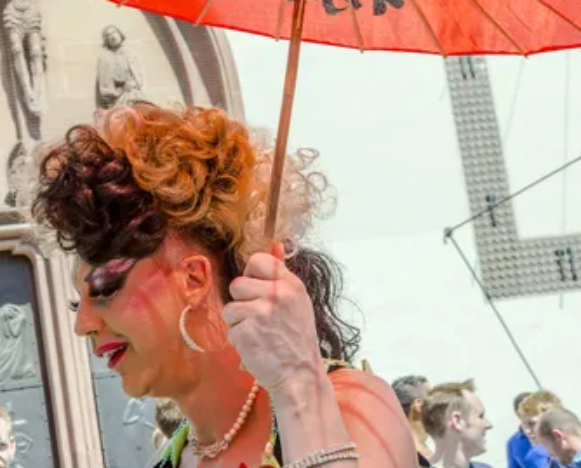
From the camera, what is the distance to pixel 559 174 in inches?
449

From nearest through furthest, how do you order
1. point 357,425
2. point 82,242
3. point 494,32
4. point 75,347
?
point 357,425 → point 82,242 → point 494,32 → point 75,347

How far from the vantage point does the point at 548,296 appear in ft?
37.0

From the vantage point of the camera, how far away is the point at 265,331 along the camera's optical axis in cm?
174

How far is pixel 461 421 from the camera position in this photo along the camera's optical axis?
18.3 feet

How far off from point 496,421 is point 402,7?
27.4 feet

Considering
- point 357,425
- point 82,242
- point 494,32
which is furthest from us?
point 494,32

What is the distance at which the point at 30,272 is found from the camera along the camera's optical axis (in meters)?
10.4

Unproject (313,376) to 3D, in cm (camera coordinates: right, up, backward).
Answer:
(3, -16, -174)

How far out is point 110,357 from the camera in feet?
7.18

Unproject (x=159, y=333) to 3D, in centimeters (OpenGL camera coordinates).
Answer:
(-19, -14, -216)

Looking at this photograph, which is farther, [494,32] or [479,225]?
[479,225]

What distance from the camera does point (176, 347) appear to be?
2.18 m

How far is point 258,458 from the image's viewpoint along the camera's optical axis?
2.22 meters

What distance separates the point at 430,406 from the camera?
575 cm

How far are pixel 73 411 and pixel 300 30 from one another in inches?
320

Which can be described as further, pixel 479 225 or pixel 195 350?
pixel 479 225

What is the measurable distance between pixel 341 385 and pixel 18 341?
8470 mm

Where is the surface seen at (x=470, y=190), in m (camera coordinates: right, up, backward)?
(1.30, 0.31, -11.09)

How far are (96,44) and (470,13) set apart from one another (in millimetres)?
8123

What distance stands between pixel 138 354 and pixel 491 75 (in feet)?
30.6

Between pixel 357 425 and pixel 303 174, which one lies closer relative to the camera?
pixel 357 425

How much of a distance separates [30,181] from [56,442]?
8.04 meters
